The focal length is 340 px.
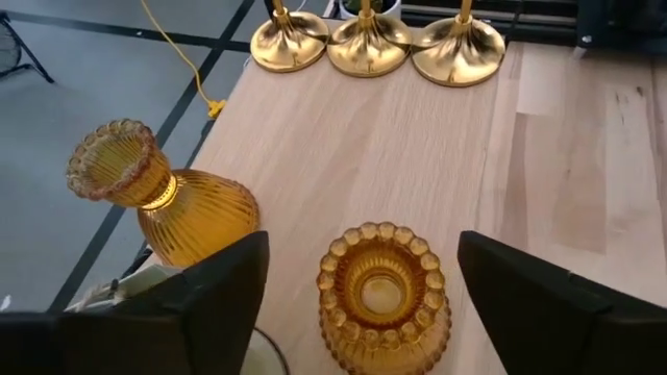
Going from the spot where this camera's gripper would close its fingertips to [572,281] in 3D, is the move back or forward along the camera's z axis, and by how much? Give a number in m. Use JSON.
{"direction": "back", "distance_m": 0.040}

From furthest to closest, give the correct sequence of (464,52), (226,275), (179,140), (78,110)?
(78,110), (179,140), (464,52), (226,275)

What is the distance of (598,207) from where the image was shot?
33.4 cm

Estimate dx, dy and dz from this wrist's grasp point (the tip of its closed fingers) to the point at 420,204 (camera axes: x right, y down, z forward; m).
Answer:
(0.041, -0.011, 0.097)

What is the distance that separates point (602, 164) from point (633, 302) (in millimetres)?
375

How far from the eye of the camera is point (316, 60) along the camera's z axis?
272 millimetres

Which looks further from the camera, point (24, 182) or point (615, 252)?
point (24, 182)

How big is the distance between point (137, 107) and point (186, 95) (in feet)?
0.85

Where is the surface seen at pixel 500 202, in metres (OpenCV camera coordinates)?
(0.172, 0.012, 0.351)

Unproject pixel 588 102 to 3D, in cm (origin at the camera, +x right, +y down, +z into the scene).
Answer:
(29.4, -10.3, 38.9)

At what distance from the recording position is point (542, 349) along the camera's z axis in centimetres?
7.0

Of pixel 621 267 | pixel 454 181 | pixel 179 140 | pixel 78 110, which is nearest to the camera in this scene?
pixel 454 181

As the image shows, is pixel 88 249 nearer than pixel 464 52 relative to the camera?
No

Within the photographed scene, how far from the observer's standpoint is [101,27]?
6.584 ft

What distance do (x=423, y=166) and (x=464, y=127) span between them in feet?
0.14

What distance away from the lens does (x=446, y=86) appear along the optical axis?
0.24m

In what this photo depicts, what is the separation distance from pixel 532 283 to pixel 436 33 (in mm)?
227

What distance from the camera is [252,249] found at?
0.09 m

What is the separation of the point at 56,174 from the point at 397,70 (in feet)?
6.14

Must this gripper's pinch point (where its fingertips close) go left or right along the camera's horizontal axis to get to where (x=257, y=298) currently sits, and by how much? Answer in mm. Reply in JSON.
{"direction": "left", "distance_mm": 32}

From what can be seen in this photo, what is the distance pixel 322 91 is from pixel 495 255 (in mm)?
202

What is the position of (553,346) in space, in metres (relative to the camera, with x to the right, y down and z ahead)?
(0.044, 0.031, 0.067)

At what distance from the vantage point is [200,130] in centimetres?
154.1

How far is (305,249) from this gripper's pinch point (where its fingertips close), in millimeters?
99

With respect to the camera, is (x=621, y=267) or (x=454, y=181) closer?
(x=454, y=181)

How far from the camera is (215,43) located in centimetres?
180.1

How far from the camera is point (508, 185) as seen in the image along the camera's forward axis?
0.36 metres
